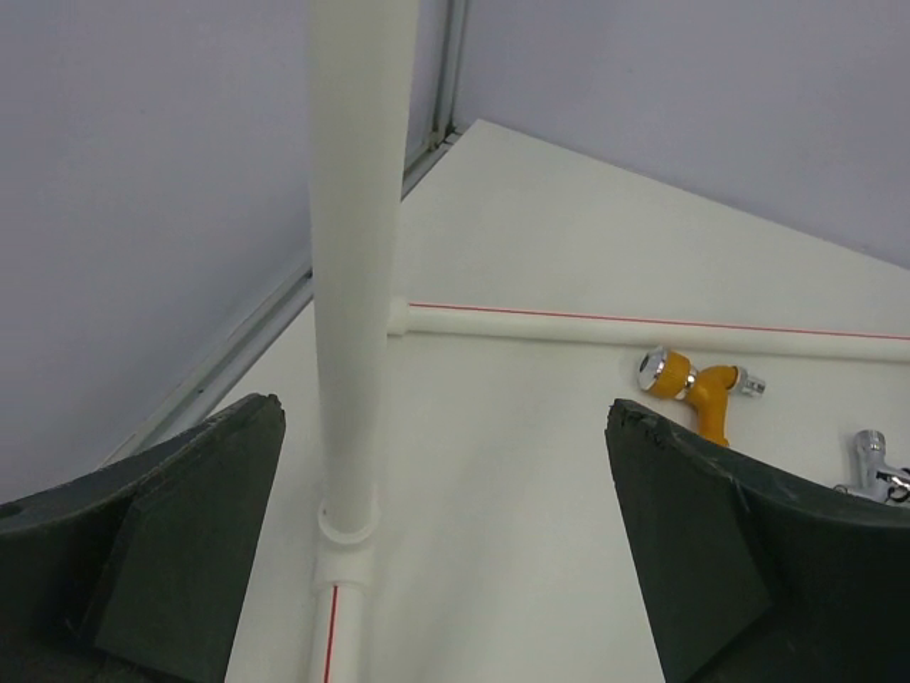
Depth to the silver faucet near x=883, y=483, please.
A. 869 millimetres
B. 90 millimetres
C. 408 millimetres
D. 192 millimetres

C.

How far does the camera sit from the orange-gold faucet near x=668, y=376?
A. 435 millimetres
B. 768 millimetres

A.

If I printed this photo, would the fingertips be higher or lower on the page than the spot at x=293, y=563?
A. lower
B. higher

B.

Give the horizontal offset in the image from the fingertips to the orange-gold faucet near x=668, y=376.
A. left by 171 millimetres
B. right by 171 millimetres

B.

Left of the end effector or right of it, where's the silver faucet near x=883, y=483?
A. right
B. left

A.

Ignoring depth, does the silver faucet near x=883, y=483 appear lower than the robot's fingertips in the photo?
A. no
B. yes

B.

